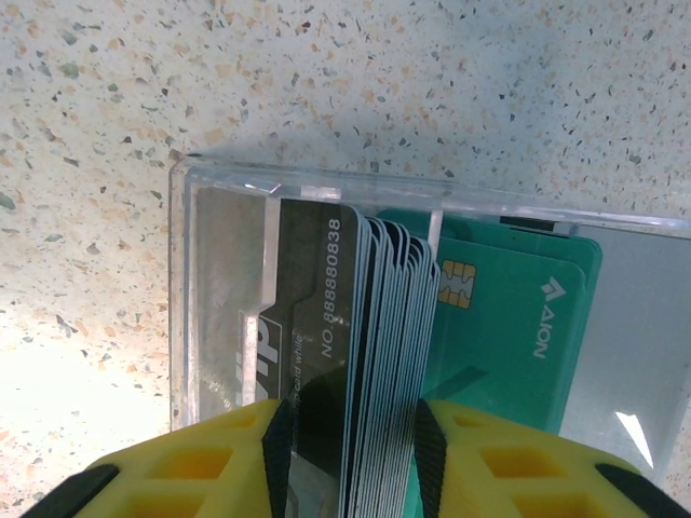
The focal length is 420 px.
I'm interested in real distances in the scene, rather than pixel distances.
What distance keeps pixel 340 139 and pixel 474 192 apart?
56 mm

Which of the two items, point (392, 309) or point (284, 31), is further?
point (284, 31)

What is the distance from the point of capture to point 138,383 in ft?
0.407

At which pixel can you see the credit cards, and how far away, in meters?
[377, 346], 0.082 meters

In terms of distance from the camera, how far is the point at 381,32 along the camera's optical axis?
4.87 inches

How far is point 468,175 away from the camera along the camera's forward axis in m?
0.147

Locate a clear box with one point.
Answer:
(216,270)

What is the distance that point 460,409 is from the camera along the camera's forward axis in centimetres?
8.2

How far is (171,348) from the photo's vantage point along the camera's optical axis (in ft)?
0.410

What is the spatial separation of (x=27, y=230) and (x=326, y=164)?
8.0 centimetres

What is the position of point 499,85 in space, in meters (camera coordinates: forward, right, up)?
(0.143, 0.052, 0.060)

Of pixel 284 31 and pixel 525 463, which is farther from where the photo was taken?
pixel 284 31

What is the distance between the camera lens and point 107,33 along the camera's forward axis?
100mm

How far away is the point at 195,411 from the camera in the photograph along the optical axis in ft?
0.433

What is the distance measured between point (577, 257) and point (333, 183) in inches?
2.93

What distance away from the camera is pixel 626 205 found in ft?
0.594

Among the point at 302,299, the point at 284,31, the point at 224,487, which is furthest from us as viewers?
the point at 284,31

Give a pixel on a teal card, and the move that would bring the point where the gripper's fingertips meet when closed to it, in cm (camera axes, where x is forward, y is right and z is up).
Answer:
(507,312), offset (0.0, 3.4, 2.4)

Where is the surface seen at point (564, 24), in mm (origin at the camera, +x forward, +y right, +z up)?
(146, 76, 84)
